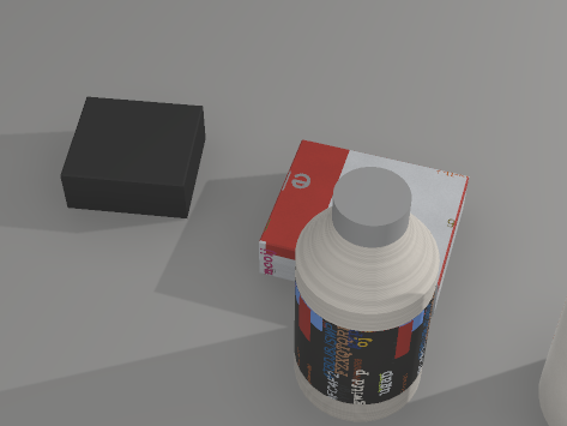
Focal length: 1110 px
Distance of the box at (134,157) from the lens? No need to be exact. Around 0.57 m
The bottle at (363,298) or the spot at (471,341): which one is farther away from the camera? The spot at (471,341)
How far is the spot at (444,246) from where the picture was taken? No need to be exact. Around 0.53 m
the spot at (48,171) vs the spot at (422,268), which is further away The spot at (48,171)
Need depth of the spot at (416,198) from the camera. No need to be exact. Around 0.55 m
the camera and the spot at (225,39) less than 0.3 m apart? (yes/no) No
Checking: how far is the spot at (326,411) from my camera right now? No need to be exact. Around 0.50 m
